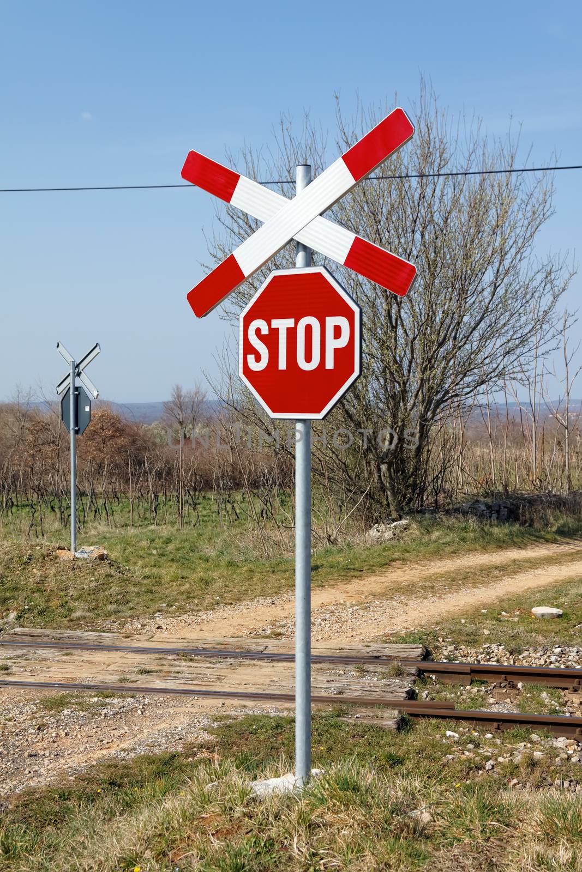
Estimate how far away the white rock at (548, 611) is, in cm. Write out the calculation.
Edges: (531, 612), (563, 612)
Physical span ~ 37.9 cm
Span in pixels = 563 - 531 = 32 px
Focal length ~ 760 px
Distance = focal length * physical span / span in pixels = 760 * 37.9 / 32 = 900.1 cm
